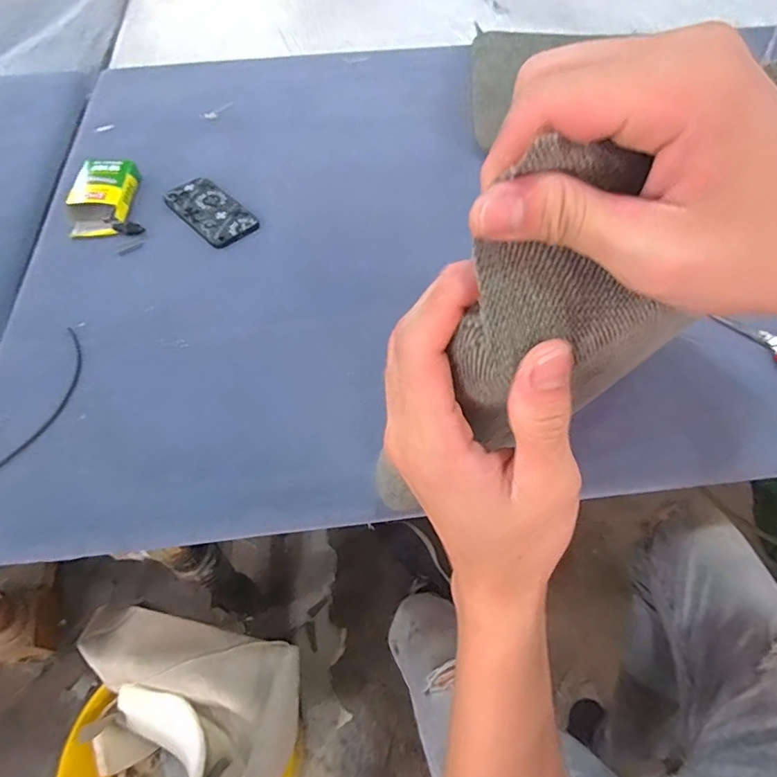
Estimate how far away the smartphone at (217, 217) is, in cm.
79.0
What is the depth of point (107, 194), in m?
0.773
